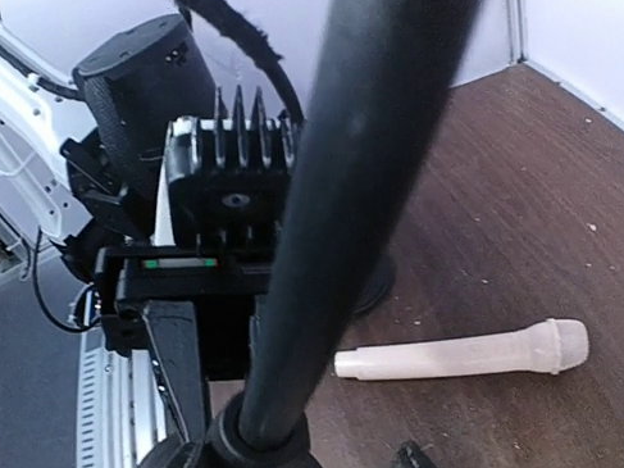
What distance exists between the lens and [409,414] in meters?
0.366

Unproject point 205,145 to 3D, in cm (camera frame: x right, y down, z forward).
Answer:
(-2.5, -2.1, 9.9)

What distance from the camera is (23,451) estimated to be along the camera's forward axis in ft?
1.408

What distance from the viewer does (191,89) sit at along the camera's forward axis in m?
0.182

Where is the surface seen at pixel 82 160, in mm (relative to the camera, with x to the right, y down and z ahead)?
(-144, -46, 244)

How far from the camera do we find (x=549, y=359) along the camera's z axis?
1.059ft

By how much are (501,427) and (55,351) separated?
0.570 metres

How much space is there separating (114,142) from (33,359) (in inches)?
20.40

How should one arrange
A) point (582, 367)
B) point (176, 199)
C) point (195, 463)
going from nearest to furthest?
point (195, 463), point (176, 199), point (582, 367)

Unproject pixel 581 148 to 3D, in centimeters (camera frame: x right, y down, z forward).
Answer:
(37.3, -11.7, 51.6)

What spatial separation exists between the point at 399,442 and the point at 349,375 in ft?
0.263

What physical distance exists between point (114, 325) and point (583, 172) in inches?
21.83

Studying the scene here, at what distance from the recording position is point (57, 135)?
245mm

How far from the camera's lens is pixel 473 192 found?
0.521 metres

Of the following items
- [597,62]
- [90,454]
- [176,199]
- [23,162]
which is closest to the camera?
[176,199]

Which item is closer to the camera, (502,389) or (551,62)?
(502,389)

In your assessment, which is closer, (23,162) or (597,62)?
(23,162)

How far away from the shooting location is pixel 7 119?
257 mm

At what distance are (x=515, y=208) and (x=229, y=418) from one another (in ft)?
1.590

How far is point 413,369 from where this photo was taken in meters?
0.372

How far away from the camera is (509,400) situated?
344 millimetres

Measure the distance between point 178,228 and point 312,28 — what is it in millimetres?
588
